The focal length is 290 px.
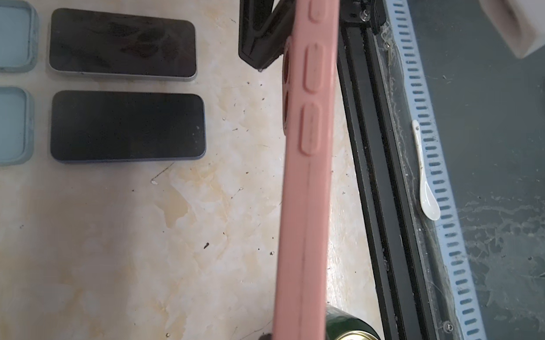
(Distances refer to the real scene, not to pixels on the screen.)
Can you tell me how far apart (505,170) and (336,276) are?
0.294 m

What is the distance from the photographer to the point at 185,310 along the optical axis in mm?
293

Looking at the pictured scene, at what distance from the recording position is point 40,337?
0.268 m

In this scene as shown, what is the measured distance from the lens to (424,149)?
1.275 ft

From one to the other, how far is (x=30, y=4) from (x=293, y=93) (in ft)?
1.334

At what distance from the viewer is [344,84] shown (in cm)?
39.3

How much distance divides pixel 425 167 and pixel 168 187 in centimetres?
32.1

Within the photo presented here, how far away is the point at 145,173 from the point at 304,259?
0.972 ft

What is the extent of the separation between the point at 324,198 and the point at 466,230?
15.68 inches

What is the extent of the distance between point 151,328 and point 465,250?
377 mm

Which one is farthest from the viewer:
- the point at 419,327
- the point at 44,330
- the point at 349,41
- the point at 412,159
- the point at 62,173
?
the point at 349,41

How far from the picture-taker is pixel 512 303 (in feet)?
1.174

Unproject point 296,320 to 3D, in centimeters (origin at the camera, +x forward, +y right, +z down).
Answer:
(5.7, 0.5, 2.8)

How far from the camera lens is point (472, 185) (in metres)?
0.389

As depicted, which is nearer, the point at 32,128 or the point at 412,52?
the point at 32,128

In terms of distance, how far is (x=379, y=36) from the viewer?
421mm

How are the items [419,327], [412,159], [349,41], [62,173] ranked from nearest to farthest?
[62,173], [419,327], [412,159], [349,41]

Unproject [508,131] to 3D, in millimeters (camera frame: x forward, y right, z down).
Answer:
(424, 351, -53)

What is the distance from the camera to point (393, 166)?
37.7 cm

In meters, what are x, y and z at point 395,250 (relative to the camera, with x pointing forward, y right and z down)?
(0.350, 0.151, 0.092)

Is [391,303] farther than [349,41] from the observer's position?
No

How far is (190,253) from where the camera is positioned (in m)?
0.308

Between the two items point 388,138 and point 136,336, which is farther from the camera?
point 388,138
